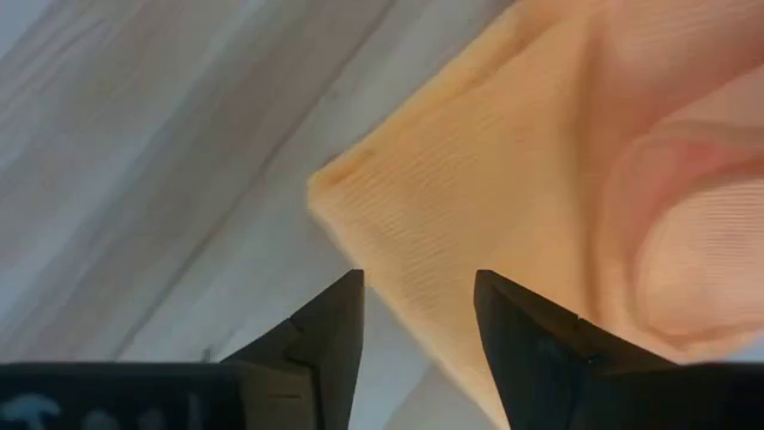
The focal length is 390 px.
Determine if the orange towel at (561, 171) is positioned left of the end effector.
no
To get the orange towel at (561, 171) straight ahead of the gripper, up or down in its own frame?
To aim directly at the orange towel at (561, 171), the end effector must shift, in its own frame, up.
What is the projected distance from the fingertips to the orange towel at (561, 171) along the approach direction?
Measured along the approach axis, the fingertips are short of the orange towel at (561, 171) by 4.8 centimetres.
